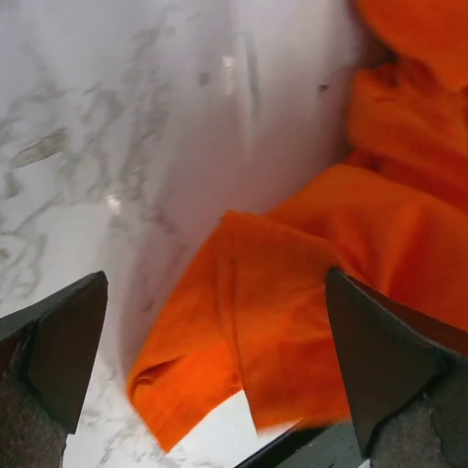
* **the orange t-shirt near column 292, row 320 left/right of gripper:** right
